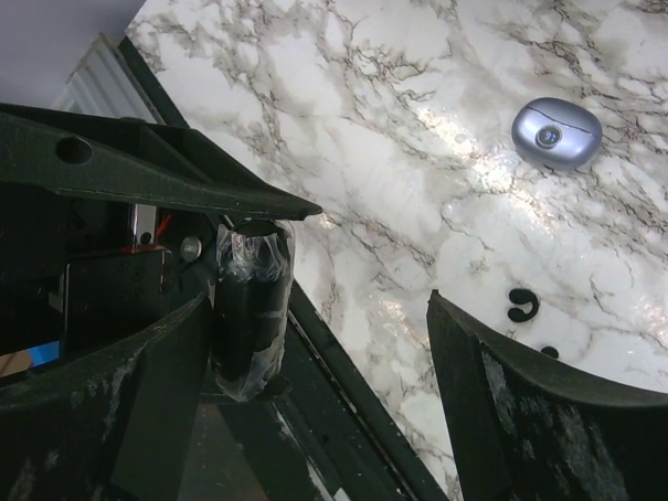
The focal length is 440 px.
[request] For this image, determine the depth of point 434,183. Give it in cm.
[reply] 38.1 centimeters
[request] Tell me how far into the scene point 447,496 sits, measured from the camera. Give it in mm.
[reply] 349 millimeters
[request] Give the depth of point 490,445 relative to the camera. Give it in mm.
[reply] 90 millimeters
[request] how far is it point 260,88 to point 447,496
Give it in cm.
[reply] 43.9 centimeters
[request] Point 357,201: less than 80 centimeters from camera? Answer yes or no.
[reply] Yes
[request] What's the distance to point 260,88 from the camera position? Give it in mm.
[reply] 482 millimeters
